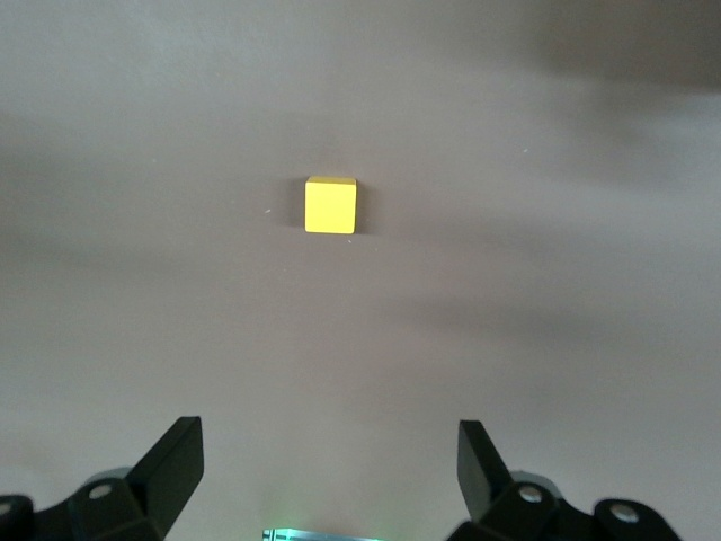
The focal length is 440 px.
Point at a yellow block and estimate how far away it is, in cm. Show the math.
Location: (329, 194)
Opposite edges: (331, 177), (331, 232)
Apparent size = 232 - 177 = 55 px
Physical size ≈ 5.5 cm
Depth = focal length · physical size / apparent size = 440 · 5.5 / 55 = 44.0 cm
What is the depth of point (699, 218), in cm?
48.1
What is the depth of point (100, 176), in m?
0.47
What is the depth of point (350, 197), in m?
0.43
